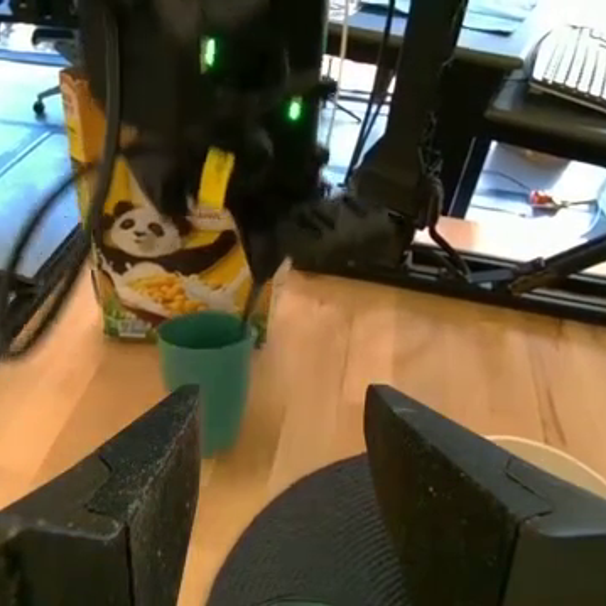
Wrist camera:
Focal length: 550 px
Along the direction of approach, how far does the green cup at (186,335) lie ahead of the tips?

Estimated 12.9 inches.

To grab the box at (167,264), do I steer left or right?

Left, no doubt.

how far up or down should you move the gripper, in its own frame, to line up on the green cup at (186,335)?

Move 4.8 inches down.

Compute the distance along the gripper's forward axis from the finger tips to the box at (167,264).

15.7 inches forward.

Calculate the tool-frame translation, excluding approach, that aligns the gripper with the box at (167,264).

The gripper should go 2.8 inches left and 3.1 inches down.

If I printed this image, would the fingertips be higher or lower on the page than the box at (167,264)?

In the image, the fingertips appear lower than the box at (167,264).

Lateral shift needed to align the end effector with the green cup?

Around 1.9 inches left.

